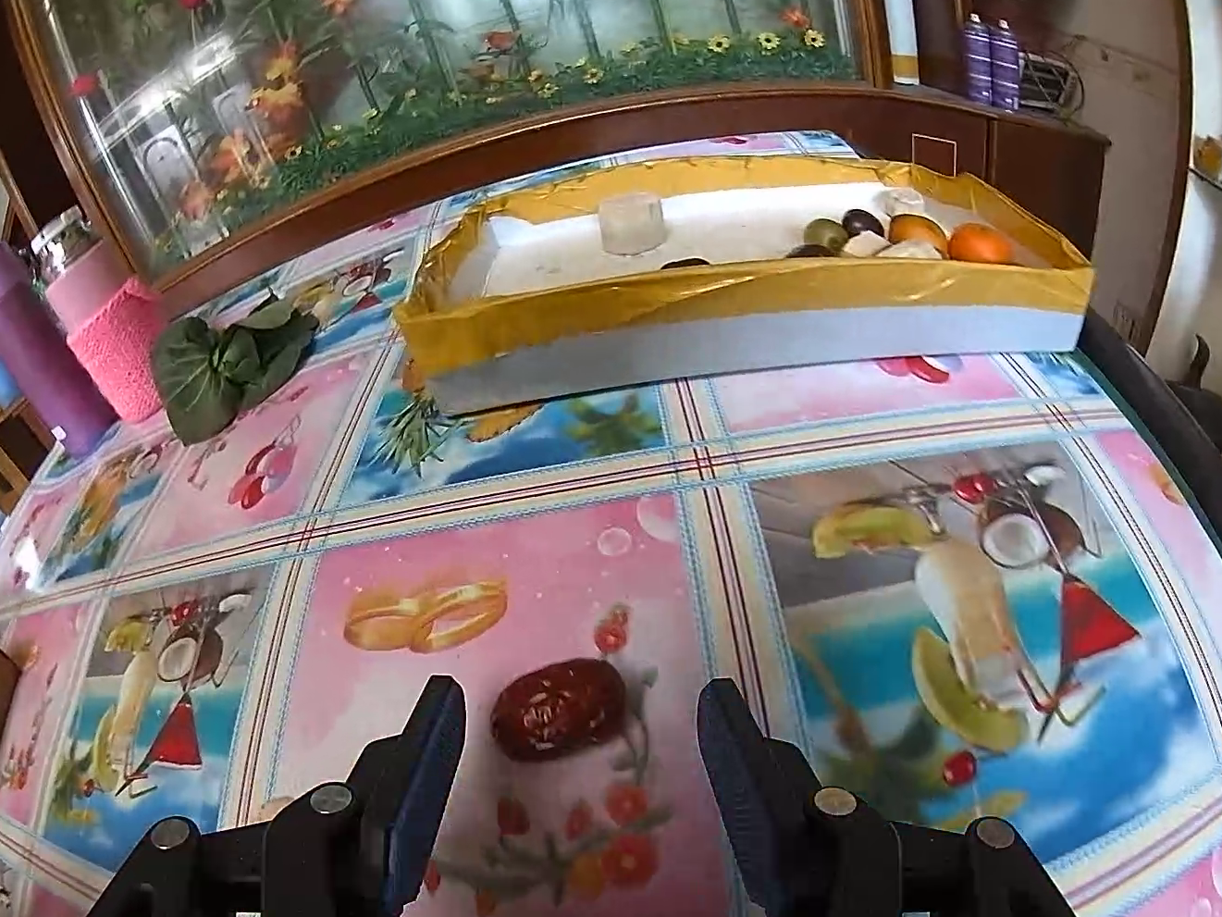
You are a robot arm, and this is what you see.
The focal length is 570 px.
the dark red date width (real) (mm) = 21
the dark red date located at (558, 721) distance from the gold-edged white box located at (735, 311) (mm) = 141
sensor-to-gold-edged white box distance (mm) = 175
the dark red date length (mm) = 33
